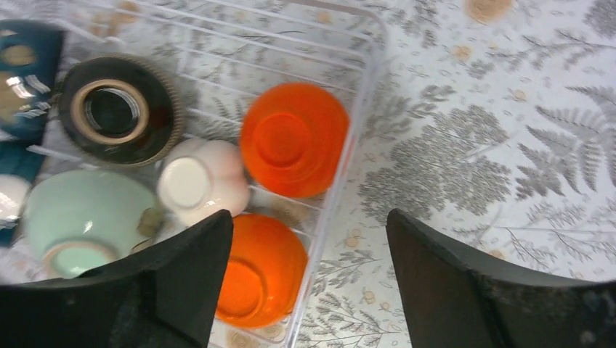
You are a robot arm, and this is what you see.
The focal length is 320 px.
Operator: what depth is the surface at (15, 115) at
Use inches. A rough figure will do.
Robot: 11 inches.
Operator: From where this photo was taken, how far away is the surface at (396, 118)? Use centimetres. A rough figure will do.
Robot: 32 centimetres.
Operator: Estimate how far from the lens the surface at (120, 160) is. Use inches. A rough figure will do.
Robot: 11 inches.
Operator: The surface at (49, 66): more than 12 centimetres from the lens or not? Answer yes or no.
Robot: Yes.
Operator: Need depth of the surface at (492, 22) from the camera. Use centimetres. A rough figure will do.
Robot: 29 centimetres.
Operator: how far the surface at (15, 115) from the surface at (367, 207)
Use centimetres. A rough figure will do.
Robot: 34 centimetres.
